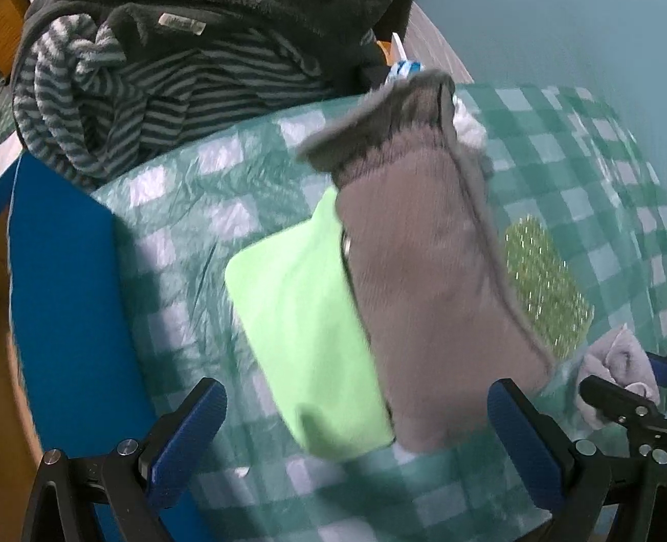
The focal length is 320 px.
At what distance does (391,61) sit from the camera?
678mm

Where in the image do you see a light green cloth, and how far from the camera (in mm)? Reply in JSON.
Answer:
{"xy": [300, 322], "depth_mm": 165}

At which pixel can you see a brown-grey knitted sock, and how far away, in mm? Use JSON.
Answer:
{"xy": [433, 271], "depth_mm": 121}

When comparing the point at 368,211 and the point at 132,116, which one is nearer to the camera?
the point at 368,211

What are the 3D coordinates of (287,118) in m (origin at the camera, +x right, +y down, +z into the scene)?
(-0.039, -0.124, 0.232)

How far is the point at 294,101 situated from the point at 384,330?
1.283 ft

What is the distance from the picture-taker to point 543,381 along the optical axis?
0.158 metres

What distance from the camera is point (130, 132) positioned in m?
0.339

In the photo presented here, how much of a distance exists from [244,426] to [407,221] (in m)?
0.159

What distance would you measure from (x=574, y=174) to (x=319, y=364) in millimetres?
279

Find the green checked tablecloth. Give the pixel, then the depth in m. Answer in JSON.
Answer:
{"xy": [304, 496], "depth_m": 0.167}

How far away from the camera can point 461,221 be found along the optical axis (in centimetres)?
12.6

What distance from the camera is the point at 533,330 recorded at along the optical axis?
6.19 inches

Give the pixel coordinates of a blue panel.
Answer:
(65, 277)

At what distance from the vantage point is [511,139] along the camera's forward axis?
0.228 metres

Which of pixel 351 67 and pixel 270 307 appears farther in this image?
pixel 351 67

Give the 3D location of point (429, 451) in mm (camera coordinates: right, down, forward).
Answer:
(60, 114, 168)

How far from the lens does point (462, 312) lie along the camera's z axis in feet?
0.417

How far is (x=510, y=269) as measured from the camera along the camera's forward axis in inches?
7.26

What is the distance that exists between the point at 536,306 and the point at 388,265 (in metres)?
0.129

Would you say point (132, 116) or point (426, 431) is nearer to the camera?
point (426, 431)
